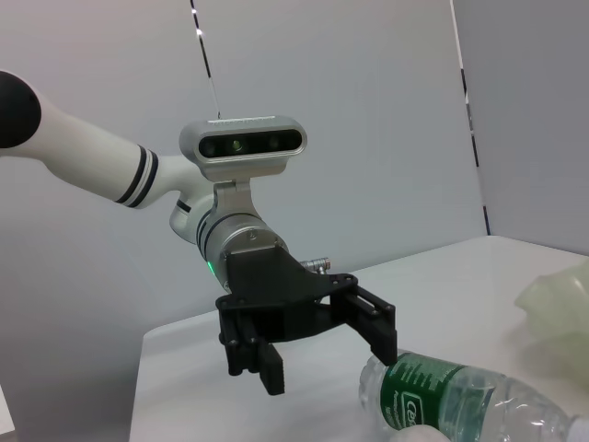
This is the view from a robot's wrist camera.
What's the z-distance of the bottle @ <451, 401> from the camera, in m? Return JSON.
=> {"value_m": 0.365}
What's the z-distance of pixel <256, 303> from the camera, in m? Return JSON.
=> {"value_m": 0.345}
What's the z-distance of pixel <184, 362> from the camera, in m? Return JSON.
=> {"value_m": 0.685}
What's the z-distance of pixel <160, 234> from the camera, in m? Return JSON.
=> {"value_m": 0.854}
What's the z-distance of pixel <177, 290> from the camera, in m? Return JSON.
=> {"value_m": 0.873}
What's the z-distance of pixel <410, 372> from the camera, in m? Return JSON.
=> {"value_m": 0.399}
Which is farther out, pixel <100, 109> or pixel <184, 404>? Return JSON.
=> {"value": "pixel <100, 109>"}
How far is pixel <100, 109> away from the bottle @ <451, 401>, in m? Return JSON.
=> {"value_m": 0.672}
